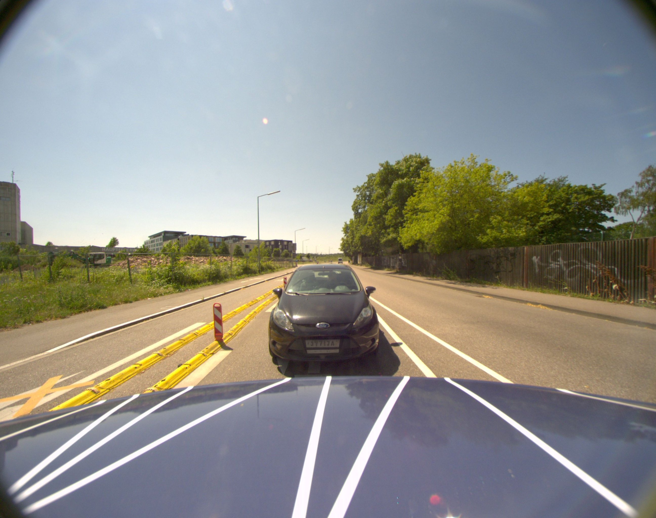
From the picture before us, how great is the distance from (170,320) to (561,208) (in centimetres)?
7252

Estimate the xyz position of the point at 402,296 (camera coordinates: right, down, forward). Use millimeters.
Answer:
(3390, 1593, 10612)

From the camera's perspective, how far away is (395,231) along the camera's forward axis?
74.3 ft

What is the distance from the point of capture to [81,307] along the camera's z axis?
7.09m

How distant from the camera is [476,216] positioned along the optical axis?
14.8 meters

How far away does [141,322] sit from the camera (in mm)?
6364

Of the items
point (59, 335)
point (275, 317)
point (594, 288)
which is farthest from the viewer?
point (594, 288)

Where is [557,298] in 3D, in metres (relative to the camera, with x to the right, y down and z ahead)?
(9.04, 1.46, 9.14)

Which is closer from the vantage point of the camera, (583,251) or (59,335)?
(59,335)

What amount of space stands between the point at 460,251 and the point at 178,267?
57.8ft

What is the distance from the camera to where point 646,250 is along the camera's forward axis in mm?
6987

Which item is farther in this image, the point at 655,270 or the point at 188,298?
the point at 188,298

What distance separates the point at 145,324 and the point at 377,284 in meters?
12.2

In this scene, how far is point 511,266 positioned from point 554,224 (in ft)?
159

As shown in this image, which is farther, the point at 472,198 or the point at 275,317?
the point at 472,198

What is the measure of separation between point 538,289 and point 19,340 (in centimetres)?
1688

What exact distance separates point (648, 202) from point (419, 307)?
2838 inches

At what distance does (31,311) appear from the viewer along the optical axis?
629 cm

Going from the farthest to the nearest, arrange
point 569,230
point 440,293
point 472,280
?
point 569,230 > point 472,280 > point 440,293

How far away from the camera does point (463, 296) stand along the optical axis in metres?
10.9

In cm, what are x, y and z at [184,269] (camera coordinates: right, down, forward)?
(-835, 47, 1325)

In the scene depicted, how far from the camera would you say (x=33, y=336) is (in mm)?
5300

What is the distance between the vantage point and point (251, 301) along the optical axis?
9.60 meters
